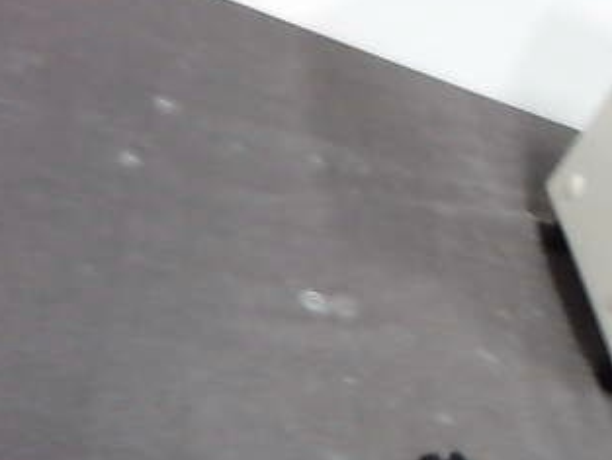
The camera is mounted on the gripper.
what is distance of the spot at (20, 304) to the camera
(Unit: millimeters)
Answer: 414 millimeters.
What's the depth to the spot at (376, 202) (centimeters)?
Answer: 59.5 centimeters.
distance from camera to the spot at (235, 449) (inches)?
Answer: 15.4 inches.
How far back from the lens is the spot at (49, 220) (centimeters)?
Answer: 46.6 centimeters.
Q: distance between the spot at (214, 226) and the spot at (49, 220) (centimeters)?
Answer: 8.6 centimeters.
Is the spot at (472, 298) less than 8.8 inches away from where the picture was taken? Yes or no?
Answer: No.
